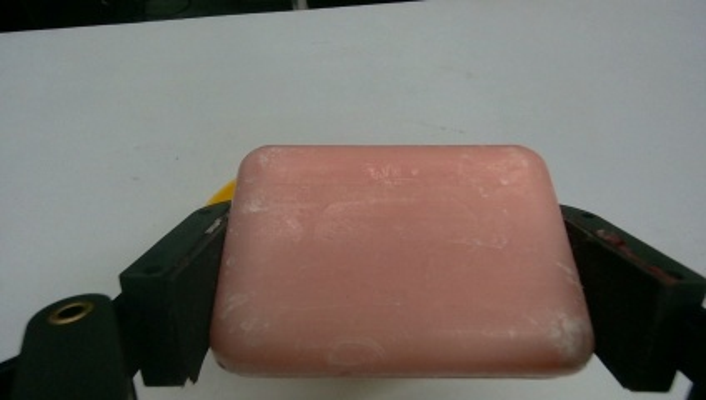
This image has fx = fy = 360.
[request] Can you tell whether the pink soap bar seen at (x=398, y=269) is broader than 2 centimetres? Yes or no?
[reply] yes
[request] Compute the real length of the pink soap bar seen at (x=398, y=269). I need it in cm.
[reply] 7.2
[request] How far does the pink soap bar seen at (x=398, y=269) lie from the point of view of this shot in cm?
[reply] 7.2
